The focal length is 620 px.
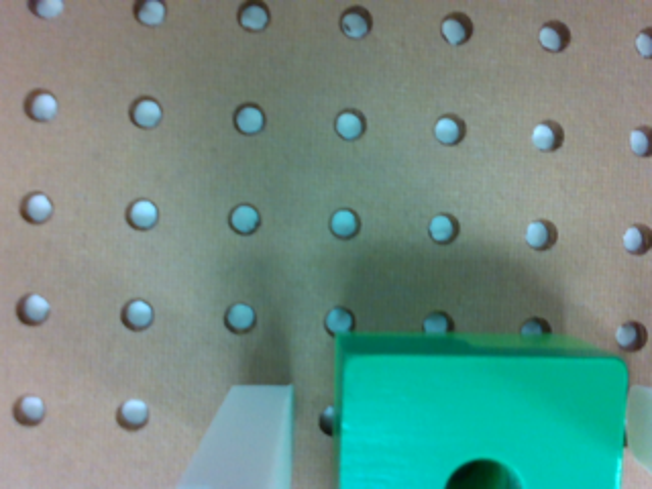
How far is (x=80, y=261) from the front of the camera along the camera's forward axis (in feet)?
0.511

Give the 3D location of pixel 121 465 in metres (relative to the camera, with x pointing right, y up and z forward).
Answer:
(-0.052, -0.056, 0.158)

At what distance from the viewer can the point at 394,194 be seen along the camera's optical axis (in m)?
0.159

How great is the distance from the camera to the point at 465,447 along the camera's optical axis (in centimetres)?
13.0

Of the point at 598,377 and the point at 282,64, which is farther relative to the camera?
the point at 282,64

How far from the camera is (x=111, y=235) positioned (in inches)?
6.14

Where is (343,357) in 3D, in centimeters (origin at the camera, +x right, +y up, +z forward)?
(0.3, -2.4, 13.3)

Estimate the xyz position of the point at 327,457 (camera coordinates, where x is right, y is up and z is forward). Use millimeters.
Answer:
(0, -55, 161)

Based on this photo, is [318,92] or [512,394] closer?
[512,394]

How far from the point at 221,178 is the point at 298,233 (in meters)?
0.024

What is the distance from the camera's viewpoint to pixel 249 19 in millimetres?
158

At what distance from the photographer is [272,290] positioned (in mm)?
158

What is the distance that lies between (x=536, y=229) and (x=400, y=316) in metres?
0.042

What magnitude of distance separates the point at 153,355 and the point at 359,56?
9.1 centimetres

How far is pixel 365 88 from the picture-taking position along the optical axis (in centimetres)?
15.8

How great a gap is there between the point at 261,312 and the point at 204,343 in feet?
0.053

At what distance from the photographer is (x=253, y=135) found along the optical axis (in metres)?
0.157

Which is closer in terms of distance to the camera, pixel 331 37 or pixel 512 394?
pixel 512 394

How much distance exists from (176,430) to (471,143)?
0.104m

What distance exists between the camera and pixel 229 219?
0.516 ft

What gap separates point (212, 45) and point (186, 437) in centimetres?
9.8
